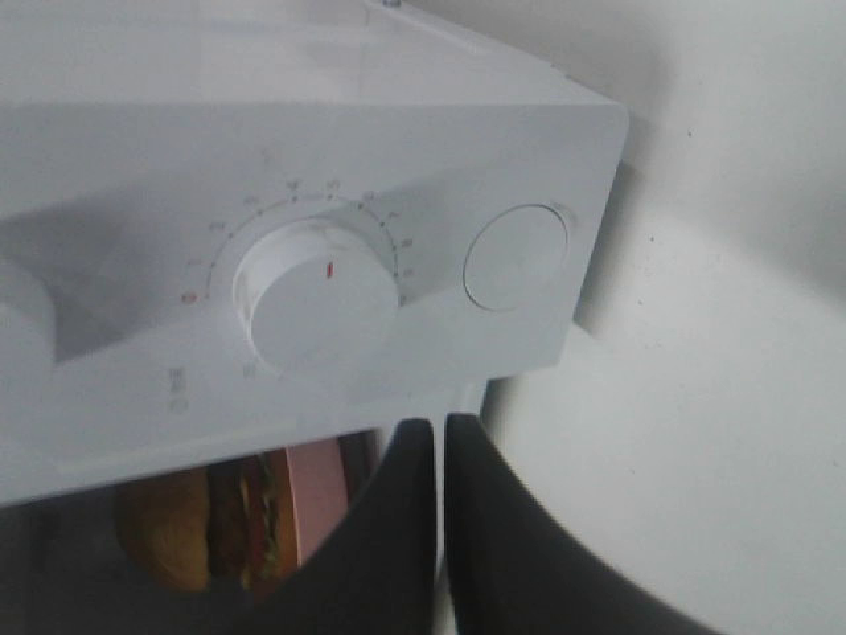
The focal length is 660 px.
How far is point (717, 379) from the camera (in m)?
0.185
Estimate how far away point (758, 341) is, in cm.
17.3
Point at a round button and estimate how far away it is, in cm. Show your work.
Location: (516, 258)
Edge pixels: (468, 293), (563, 223)
Size in the image = sqrt((563 - 468)**2 + (293 - 223)**2) = 118 px
True size ~ 3.5 cm
Depth = focal length * true size / size in the image = 660 * 3.5 / 118 = 19.6 cm
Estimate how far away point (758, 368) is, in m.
0.173
